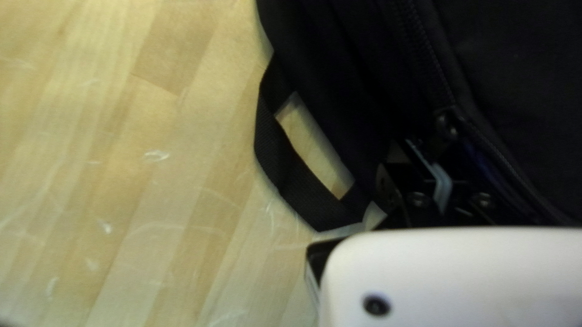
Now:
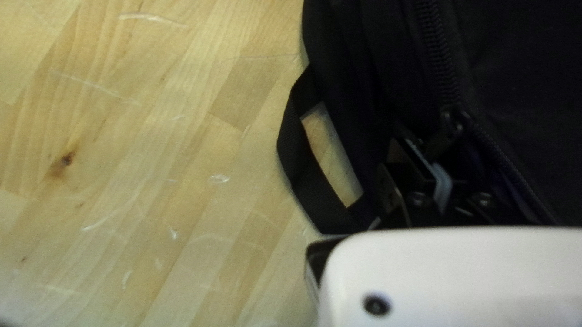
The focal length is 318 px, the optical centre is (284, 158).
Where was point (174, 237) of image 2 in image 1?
[107, 231]
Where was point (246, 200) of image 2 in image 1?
[194, 178]
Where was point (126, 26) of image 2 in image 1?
out of view
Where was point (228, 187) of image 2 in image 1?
[169, 164]
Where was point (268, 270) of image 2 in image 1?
[230, 254]
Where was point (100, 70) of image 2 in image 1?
out of view
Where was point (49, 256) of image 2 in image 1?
out of view
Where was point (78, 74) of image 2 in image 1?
out of view
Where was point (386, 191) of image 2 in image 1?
on the gripper
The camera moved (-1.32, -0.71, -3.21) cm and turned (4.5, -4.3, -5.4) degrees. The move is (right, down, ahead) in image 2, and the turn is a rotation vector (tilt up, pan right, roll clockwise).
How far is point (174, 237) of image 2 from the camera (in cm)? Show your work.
Same point in image 1: (107, 231)
Lens distortion: small
With the camera's turn undone = (107, 231) rotated by (-4.5, 4.3, 5.4) degrees = (127, 239)
Disparity in x = 127 − 174 = -47 px
Pixels from centre = 127 − 284 = -157 px
Depth = (focal length × move right − pixels from centre × move ahead) / disparity = (318 × (-1.32) − (-157) × (-3.21)) / (-47) = (-419.76 − 503.97) / (-47) = -923.73 / (-47) = 19.7 cm
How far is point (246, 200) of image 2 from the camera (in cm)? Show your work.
Same point in image 1: (194, 178)
Lens distortion: small
With the camera's turn undone = (194, 178) rotated by (-4.5, 4.3, 5.4) degrees = (216, 195)
Disparity in x = 216 − 246 = -30 px
Pixels from centre = 216 − 284 = -68 px
Depth = (focal length × move right − pixels from centre × move ahead) / disparity = (318 × (-1.32) − (-68) × (-3.21)) / (-30) = (-419.76 − 218.28) / (-30) = -638.04 / (-30) = 21.3 cm
